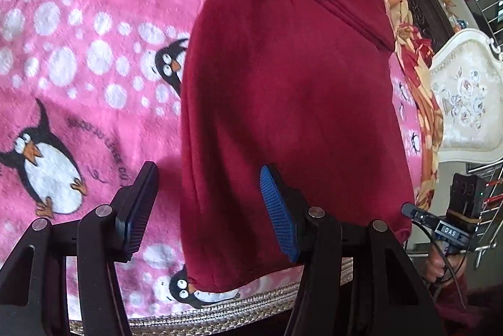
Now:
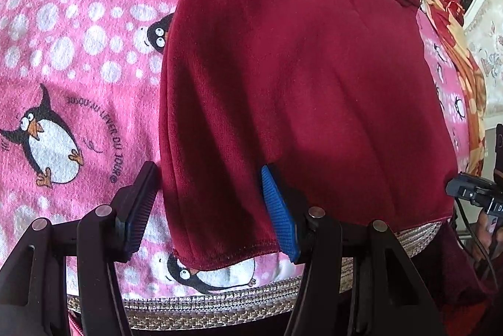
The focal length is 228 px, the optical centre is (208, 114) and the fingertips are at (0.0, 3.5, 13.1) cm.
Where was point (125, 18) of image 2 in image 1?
[133, 37]
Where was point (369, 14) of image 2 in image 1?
[350, 57]
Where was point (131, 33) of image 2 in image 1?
[139, 56]
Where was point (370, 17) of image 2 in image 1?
[350, 60]
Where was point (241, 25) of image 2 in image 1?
[247, 62]
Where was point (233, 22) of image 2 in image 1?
[241, 58]
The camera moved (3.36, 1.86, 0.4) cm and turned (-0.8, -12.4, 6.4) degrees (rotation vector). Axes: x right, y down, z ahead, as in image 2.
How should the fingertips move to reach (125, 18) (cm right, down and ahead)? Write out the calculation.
In image 1: (133, 37)
Lens distortion: large, but it mostly cancels out here
Without the rotation = (133, 37) rotated by (0.8, 12.4, -6.4) degrees = (177, 43)
Parallax in x = 177 − 125 = 52 px
Pixels from centre = 177 − 208 = -31 px
Depth = (focal length × move right − pixels from centre × move ahead) ÷ parallax = (228 × 3.36 − (-31) × 0.4) ÷ 52 = (766.08 − (-12.4)) ÷ 52 = 778.48 ÷ 52 = 15.0 cm
Right of the camera ≈ -6.1 cm
Down from the camera ≈ -7.0 cm
Offset = (right, down, depth) − fingertips = (-6.1, -7.0, 15.0) − (0.0, 3.5, 13.1) = (-6.1, -10.5, 1.9) cm
Between the fingers? no
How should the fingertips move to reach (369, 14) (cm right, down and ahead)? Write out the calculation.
In image 1: (350, 57)
Lens distortion: too large to triangulate
Depth by eye ≈ 18.8 cm
Right of the camera ≈ 17.8 cm
Down from the camera ≈ -11.1 cm
Offset = (right, down, depth) − fingertips = (17.8, -11.1, 18.8) − (0.0, 3.5, 13.1) = (17.8, -14.6, 5.7) cm
Between the fingers? no
